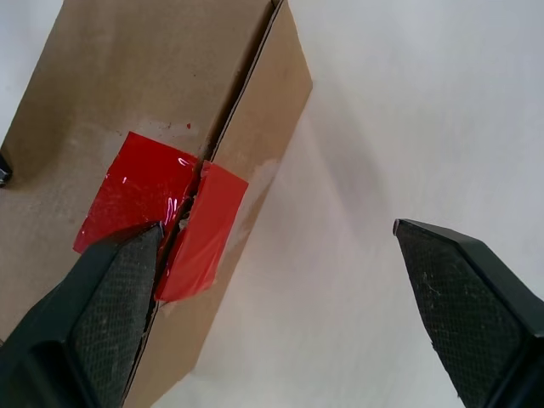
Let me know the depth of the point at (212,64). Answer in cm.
10.4 cm
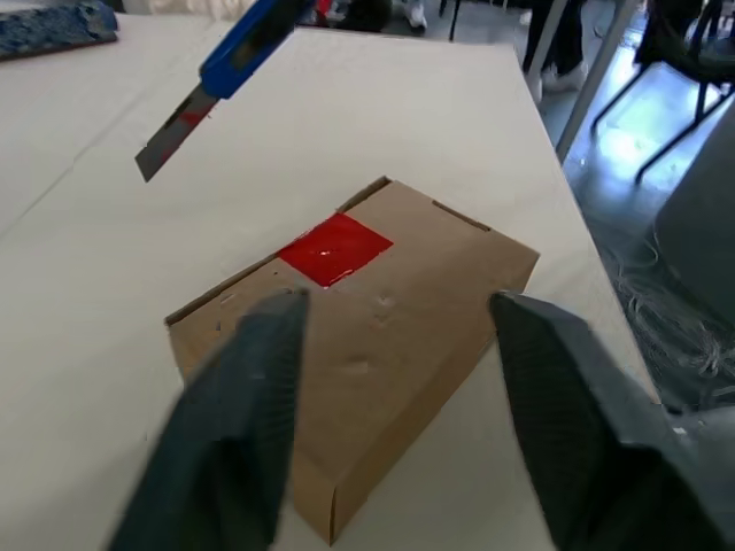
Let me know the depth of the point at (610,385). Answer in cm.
6.5 cm
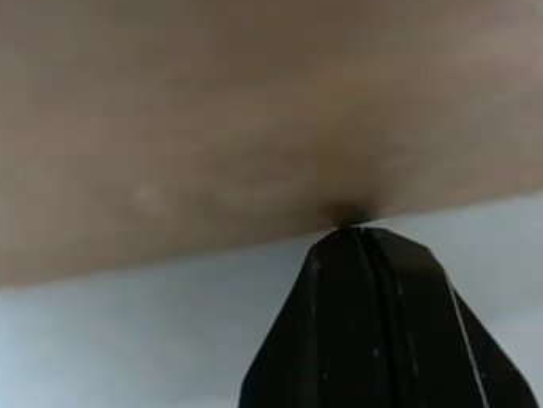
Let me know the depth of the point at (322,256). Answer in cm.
7.8 cm
